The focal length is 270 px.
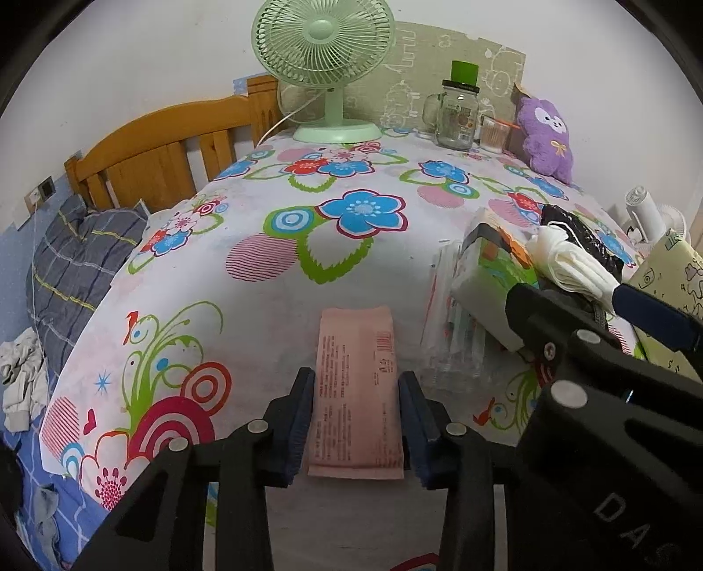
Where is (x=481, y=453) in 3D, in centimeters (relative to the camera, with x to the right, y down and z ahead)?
(3.6, 4.2, 6.3)

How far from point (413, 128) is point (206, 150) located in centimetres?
52.8

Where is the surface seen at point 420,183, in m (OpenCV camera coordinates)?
(0.078, -0.146, 0.291)

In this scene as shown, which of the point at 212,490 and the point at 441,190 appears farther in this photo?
the point at 441,190

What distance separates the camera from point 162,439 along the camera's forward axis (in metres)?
0.100

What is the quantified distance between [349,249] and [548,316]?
151 millimetres

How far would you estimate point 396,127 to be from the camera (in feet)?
1.726

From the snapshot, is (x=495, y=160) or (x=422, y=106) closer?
(x=495, y=160)

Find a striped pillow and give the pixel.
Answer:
(75, 264)

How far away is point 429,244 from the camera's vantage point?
8.15 inches

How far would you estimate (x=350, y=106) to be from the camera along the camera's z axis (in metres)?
0.497

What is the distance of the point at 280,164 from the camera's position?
1.093 ft

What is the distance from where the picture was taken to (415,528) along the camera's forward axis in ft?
0.270

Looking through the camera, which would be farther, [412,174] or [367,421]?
[412,174]

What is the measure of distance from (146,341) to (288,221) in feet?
0.500

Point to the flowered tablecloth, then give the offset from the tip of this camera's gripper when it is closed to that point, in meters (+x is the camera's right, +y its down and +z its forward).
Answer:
(352,229), offset (-0.002, -0.099, 0.087)

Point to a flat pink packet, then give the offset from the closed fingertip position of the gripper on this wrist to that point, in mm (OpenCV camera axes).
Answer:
(355, 387), offset (1, 1, -12)

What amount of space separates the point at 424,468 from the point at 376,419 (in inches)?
1.64

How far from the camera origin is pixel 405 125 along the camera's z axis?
0.521 m

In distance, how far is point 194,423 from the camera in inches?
4.29
